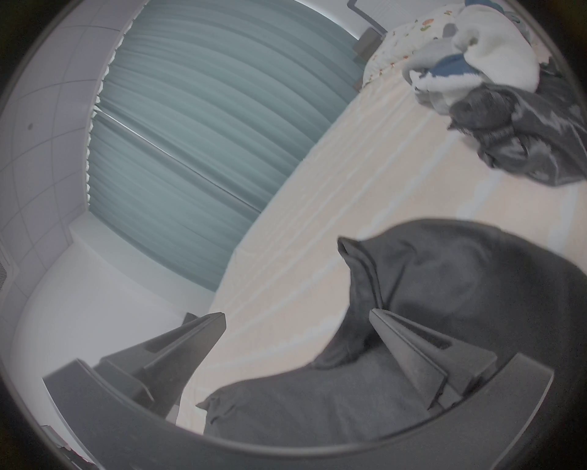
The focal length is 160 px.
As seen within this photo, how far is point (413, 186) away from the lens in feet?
0.492

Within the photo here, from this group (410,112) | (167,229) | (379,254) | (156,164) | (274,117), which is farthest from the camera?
(167,229)

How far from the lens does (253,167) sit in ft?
4.161

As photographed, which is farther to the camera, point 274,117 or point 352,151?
point 274,117

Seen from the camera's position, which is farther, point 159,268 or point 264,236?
point 159,268

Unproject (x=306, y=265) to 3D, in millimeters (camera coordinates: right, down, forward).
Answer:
(23, 50, 261)

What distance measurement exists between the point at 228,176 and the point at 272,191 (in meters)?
0.424

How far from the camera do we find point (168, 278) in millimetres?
1896

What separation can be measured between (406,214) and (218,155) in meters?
1.455

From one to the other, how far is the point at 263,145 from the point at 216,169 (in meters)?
0.480

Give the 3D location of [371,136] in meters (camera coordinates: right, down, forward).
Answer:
(0.179, -0.225, 0.301)

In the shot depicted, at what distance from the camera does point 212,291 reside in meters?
2.218

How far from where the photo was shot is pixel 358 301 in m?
0.132

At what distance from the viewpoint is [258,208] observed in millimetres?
1478

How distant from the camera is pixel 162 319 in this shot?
64.00 inches

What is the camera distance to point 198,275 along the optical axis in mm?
2022

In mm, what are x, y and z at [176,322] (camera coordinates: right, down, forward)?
(-1620, 1207, 1727)

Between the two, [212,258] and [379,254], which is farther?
[212,258]

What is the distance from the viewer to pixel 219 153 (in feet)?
3.882

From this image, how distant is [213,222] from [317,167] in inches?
54.42

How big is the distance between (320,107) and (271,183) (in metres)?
0.741

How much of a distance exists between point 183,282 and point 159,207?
3.861ft

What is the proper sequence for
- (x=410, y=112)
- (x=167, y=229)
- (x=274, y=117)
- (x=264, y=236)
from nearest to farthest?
(x=410, y=112)
(x=264, y=236)
(x=274, y=117)
(x=167, y=229)
